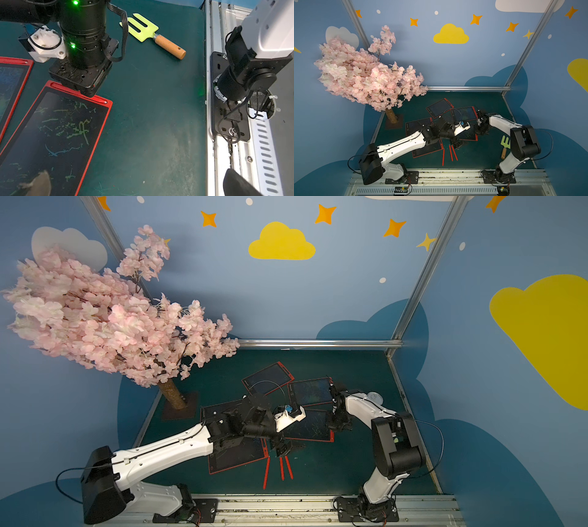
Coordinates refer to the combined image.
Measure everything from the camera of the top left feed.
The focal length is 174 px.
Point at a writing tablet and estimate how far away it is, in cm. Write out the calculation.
Pixel: (52, 142)
Edges: (5, 145), (85, 175)
Span in pixels = sqrt((85 - 5)^2 + (175 - 145)^2) = 85 px
Actual span: about 14.3 cm
Depth = focal length * actual span / span in pixels = 174 * 14.3 / 85 = 29.3 cm
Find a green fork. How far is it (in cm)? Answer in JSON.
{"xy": [142, 27], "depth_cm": 45.0}
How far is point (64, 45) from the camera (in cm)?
24.3
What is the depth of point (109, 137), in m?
0.312
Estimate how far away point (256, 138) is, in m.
0.336
